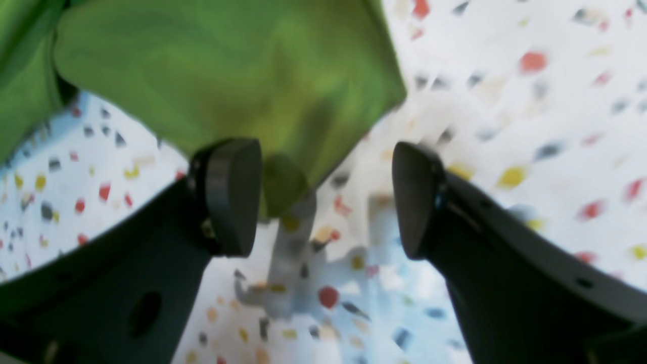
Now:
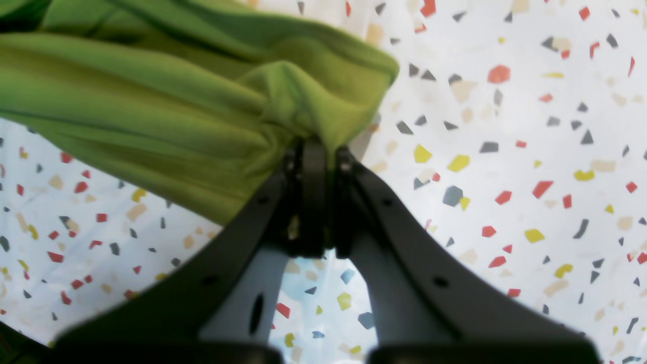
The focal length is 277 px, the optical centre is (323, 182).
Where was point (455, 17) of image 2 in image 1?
[456, 10]
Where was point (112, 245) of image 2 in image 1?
hidden
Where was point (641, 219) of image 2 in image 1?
out of view
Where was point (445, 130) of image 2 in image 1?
[479, 142]
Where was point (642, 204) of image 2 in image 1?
out of view
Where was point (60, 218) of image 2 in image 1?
hidden
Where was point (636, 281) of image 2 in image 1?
out of view
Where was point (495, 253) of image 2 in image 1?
hidden
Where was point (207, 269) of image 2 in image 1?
on the gripper
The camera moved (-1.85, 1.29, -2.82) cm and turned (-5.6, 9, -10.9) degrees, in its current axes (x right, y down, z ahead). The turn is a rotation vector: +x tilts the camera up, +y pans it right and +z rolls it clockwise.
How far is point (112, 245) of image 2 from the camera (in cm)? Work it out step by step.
Same point in image 1: hidden, so can't triangulate
Depth: about 21.2 cm
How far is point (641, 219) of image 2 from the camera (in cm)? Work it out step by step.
Same point in image 1: out of view, so can't triangulate
Depth: about 18.5 cm
